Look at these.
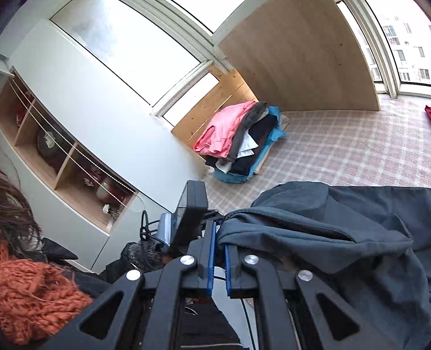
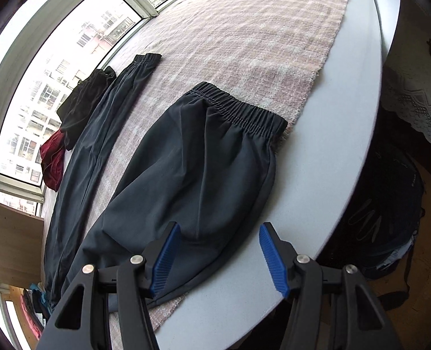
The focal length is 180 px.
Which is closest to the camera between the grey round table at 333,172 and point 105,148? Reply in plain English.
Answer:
The grey round table at 333,172 is closer to the camera.
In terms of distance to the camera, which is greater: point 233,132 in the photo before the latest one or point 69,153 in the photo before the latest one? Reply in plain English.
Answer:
Point 69,153 in the photo before the latest one is the more distant one.
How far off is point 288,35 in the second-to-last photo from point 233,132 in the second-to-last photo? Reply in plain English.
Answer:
I'd say 347 millimeters.
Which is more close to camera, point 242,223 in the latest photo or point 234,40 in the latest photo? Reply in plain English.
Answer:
Point 242,223 in the latest photo is the nearer one.
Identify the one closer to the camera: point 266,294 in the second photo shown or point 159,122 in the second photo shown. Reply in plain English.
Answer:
Point 266,294 in the second photo shown, by the look of it.
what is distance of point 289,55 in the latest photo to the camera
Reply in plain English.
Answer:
Close to 162 millimeters.
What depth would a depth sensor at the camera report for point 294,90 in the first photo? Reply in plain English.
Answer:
520 millimeters from the camera.
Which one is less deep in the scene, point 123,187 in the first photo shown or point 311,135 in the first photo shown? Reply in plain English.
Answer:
It looks like point 311,135 in the first photo shown is nearer.
